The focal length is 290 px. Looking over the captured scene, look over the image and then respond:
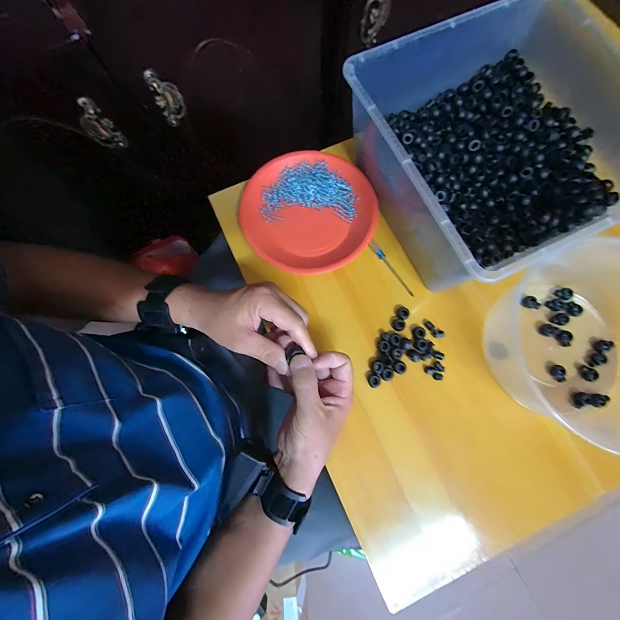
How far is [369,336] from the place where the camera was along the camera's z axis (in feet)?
1.33

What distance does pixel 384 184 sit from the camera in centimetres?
43.8

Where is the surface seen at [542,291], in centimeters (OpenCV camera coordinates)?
(33.3, -2.6, 41.3)

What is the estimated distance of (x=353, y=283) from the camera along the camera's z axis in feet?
1.39

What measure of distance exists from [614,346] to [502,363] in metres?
0.15

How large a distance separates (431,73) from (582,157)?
0.23 metres

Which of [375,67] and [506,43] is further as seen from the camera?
[506,43]

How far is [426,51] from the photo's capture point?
357 millimetres

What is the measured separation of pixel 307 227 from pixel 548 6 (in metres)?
0.40

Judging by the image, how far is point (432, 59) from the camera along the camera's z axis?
0.37 meters

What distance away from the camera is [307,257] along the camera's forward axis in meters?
0.43

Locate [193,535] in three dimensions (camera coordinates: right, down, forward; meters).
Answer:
(-0.119, 0.230, 0.294)

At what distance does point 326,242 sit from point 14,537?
0.40 meters

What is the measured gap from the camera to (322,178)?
17.30 inches

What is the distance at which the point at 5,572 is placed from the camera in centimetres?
14.4

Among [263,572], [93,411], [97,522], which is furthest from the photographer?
[263,572]

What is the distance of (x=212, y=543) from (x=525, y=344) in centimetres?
46.3

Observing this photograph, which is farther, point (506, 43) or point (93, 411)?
point (506, 43)

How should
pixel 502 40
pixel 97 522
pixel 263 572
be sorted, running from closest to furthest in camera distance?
pixel 97 522, pixel 263 572, pixel 502 40

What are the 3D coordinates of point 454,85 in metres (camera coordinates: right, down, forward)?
(0.211, -0.328, 0.421)

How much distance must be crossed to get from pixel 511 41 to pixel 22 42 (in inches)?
23.99

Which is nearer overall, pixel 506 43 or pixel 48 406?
pixel 48 406

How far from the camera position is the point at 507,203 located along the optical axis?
1.348 feet
